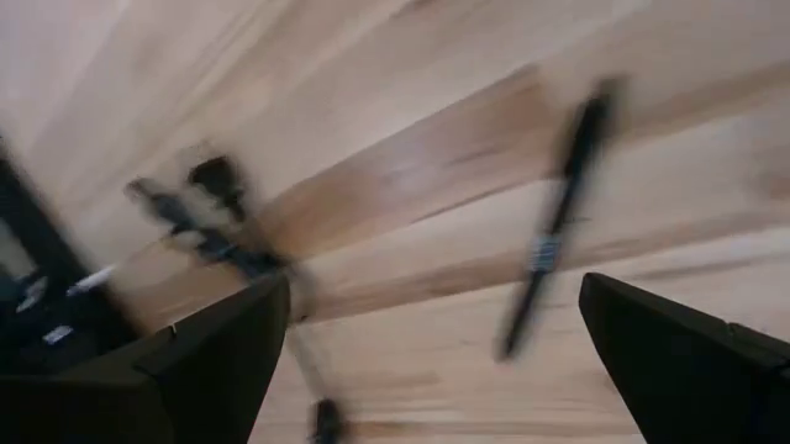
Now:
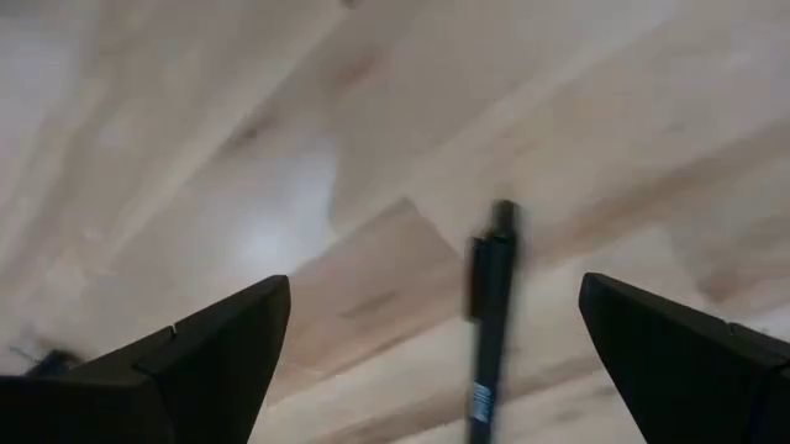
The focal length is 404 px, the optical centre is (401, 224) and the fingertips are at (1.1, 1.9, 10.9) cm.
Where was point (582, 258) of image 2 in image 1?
[660, 141]
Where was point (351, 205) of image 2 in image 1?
[490, 64]
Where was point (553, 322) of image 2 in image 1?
[626, 199]
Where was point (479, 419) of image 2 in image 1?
[534, 276]
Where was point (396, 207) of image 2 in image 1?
[524, 71]
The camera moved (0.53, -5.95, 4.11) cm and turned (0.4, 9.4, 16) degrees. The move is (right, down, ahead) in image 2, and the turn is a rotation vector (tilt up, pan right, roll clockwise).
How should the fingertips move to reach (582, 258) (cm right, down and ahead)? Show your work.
In image 1: (660, 141)
Lens distortion: small
With the camera's turn undone = (660, 141) rotated by (-0.4, -9.4, -16) degrees = (546, 96)
Shift in y = 96 − 258 = -162 px
Pixels from centre = 96 − 224 = -128 px
Depth = (focal length × move down − pixels from centre × move ahead) ÷ shift = (404 × (-5.95) − (-128) × 4.11) ÷ (-162) = (-2403.8 − (-526.08)) ÷ (-162) = -1877.72 ÷ (-162) = 11.6 cm
Right of the camera = (x − centre x) × depth ÷ focal length = (582 − 401) × 11.6 ÷ 404 = 5.2 cm
Down from the camera = (y − centre y) × depth ÷ focal length = (258 − 224) × 11.6 ÷ 404 = 1.0 cm
From the fingertips = (right, down, depth) − fingertips = (5.2, 1.0, 11.6) − (1.1, 1.9, 10.9) = (4.1, -0.9, 0.7) cm
Between the fingers? maybe
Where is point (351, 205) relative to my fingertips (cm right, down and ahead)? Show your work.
In image 1: (490, 64)
Lens distortion: small
With the camera's turn undone = (490, 64) rotated by (-0.4, -9.4, -16) degrees = (377, 60)
Shift in y = 60 − 205 = -145 px
Pixels from centre = 60 − 224 = -164 px
Depth = (focal length × move down − pixels from centre × move ahead) ÷ shift = (404 × (-5.95) − (-164) × 4.11) ÷ (-145) = (-2403.8 − (-674.04)) ÷ (-145) = -1729.76 ÷ (-145) = 11.9 cm
Right of the camera = (x − centre x) × depth ÷ focal length = (351 − 401) × 11.9 ÷ 404 = -1.5 cm
Down from the camera = (y − centre y) × depth ÷ focal length = (205 − 224) × 11.9 ÷ 404 = -0.6 cm
From the fingertips = (right, down, depth) − fingertips = (-1.5, -0.6, 11.9) − (1.1, 1.9, 10.9) = (-2.6, -2.5, 1.0) cm
Between the fingers? no
